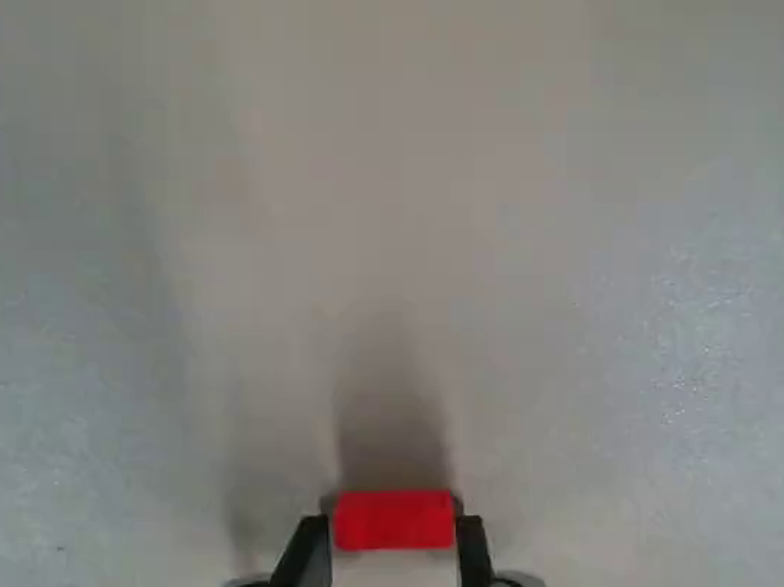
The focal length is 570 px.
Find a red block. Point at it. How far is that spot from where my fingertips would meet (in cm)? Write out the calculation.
Where the fingertips would meet: at (397, 545), depth ≈ 15.6 cm
Red block: at (394, 518), depth ≈ 14.9 cm
Forward = object depth − fingertip depth = 14.9 − 15.6 = -0.7 cm
Right of the fingertips ≈ 0.0 cm
Down from the fingertips ≈ -0.9 cm
Straight-line distance = √(forward² + right² + down²) = √((-0.7)² + 0.0² + (-0.9)²) = 1.1 cm
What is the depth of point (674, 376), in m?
0.156
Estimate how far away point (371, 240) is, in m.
0.147
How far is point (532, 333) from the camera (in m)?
0.153
